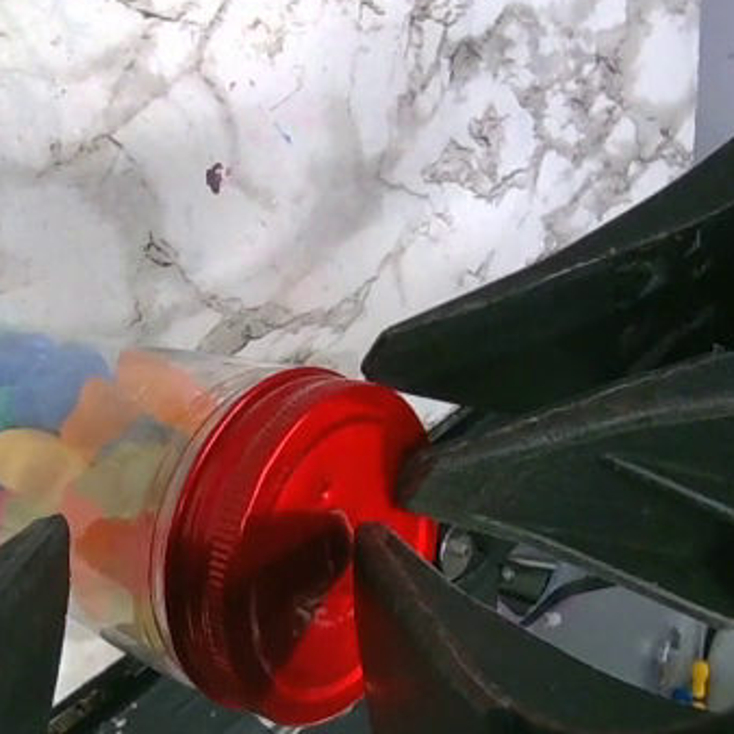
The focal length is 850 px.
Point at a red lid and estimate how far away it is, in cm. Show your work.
Location: (296, 465)
Edge pixels: (217, 700), (375, 384)
Apparent size = √((375 - 217)² + (700 - 384)²) = 353 px
Physical size ≈ 6.0 cm
Depth = focal length × physical size / apparent size = 850 × 6.0 / 353 = 14.4 cm
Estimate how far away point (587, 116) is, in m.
0.460
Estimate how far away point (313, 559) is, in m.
0.145
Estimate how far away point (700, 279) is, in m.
0.179
